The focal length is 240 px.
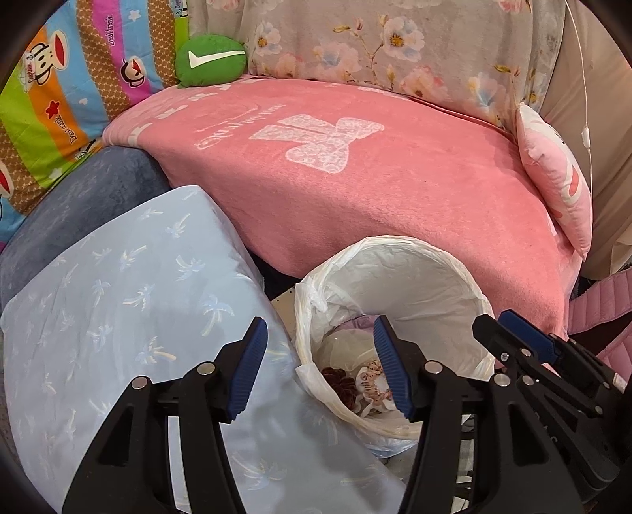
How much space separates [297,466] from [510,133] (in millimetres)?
1047

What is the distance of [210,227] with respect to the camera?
33.9 centimetres

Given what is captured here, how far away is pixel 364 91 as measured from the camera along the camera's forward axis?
0.692 m

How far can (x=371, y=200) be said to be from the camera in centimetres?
33.5

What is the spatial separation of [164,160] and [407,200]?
0.583 meters

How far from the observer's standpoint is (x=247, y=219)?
47.1cm

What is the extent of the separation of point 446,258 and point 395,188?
134mm

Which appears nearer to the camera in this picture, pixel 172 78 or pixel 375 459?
pixel 375 459

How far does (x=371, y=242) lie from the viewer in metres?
0.311

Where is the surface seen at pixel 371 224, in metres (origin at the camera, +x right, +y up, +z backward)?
(0.073, 0.048, -0.343)

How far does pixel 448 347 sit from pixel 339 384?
179 mm

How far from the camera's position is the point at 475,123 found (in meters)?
0.629

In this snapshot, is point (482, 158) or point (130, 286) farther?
point (482, 158)

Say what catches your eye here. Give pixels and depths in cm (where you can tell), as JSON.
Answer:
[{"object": "dark brown scrunchie", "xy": [339, 386]}, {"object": "pink blanket", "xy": [355, 178], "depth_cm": 36.0}, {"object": "floral cover", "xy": [394, 40]}, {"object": "patterned scrunchie", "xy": [371, 382], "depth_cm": 33.3}, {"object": "green cushion", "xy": [211, 59]}, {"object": "white plastic bag", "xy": [398, 257], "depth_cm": 33.6}]

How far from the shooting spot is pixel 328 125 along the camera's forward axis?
483 millimetres

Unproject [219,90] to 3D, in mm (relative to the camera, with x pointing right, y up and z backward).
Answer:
(-387, 637, -702)

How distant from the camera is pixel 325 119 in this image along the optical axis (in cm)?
50.2

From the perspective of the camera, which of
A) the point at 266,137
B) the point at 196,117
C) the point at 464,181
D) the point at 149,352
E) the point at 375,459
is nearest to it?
the point at 375,459
